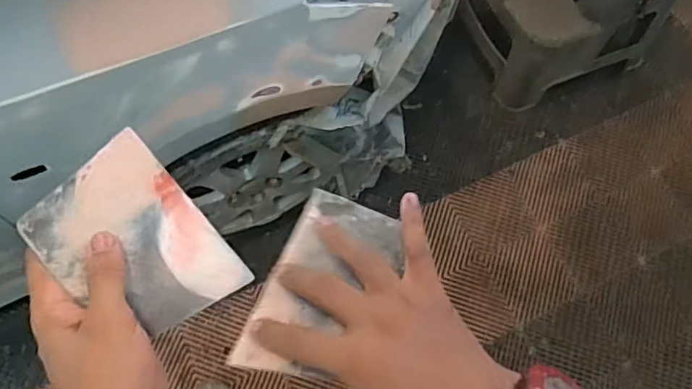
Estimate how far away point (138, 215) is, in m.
0.388
